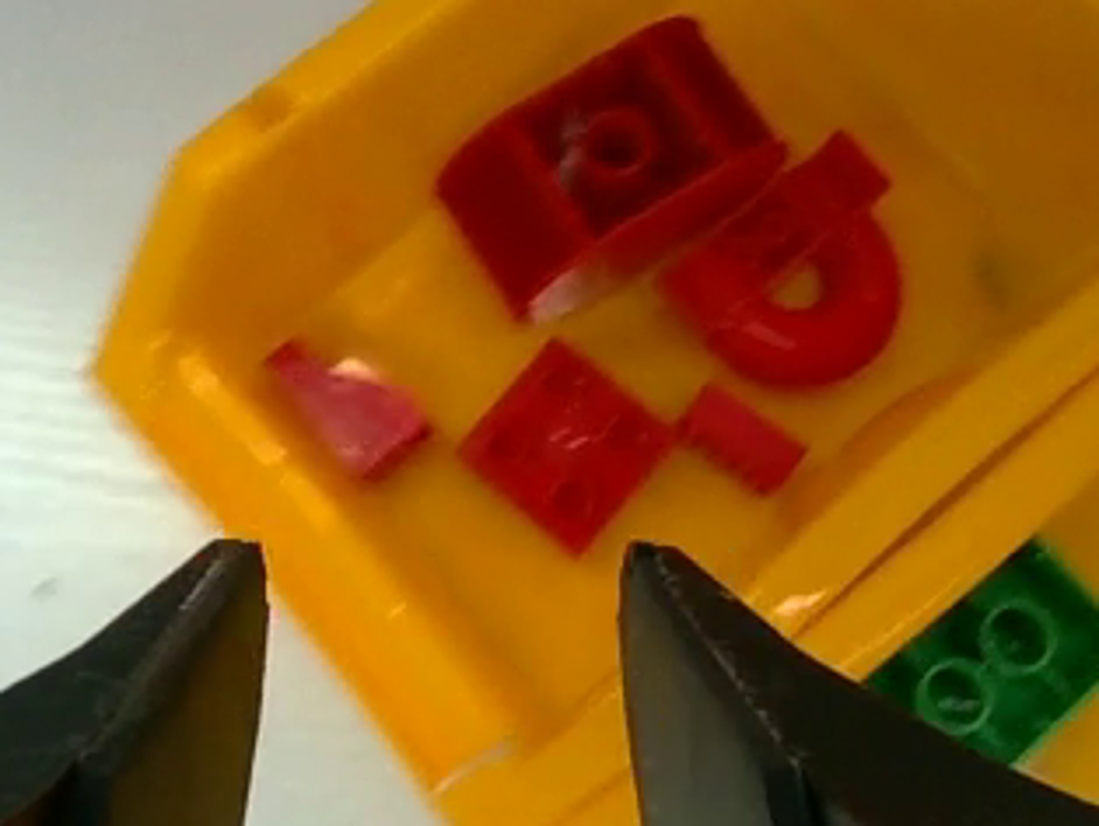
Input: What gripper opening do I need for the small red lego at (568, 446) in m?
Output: 0.031
